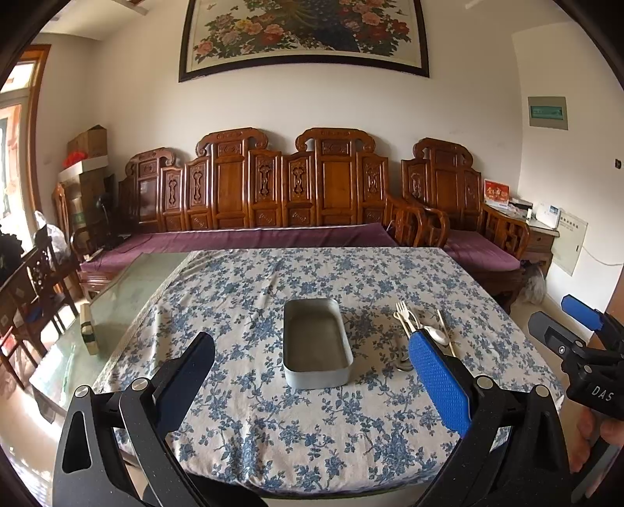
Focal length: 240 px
Q: Depth of point (107, 241) from the viewer?
A: Its depth is about 1.29 meters.
Q: Is distance camera to point (266, 151) smaller than 0.64 meters?
A: no
Q: Tell me how far into the scene point (477, 269) sits, measured from the camera.
A: Somewhere near 1.02 meters.
Q: How far apart are point (307, 280) and point (245, 318) in real space, point to point?
A: 0.23 meters
Q: need distance point (477, 269) to point (266, 151)
A: approx 1.43 meters
Q: what is distance of point (252, 91) to the camera
A: Around 1.27 meters.
Q: How far is point (307, 280) from where the picture was taken?
A: Roughly 0.72 meters.
